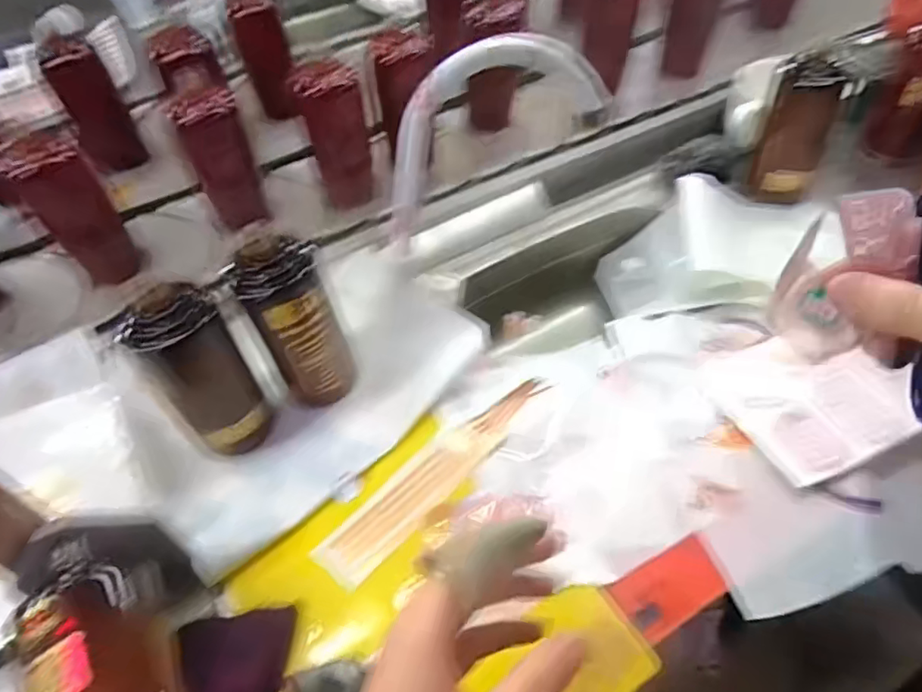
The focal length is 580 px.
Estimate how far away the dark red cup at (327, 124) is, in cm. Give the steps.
Edge pixels: (317, 60), (364, 205)
True size ≈ 19.4 cm
Size in pixels = √((364 - 317)² + (205 - 60)²) = 152 px
Depth = focal length · true size / size in pixels = 580 · 19.4 / 152 = 74.0 cm
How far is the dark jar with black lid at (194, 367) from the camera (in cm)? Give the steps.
Edge pixels: (140, 295), (265, 440)
True size ≈ 16.7 cm
Size in pixels = √((265 - 140)² + (440 - 295)²) = 191 px
Depth = focal length · true size / size in pixels = 580 · 16.7 / 191 = 50.7 cm
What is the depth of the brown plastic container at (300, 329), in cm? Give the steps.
Edge pixels: (261, 231), (320, 406)
True size ≈ 16.8 cm
Size in pixels = √((320 - 261)² + (406 - 231)²) = 185 px
Depth = focal length · true size / size in pixels = 580 · 16.8 / 185 = 52.7 cm
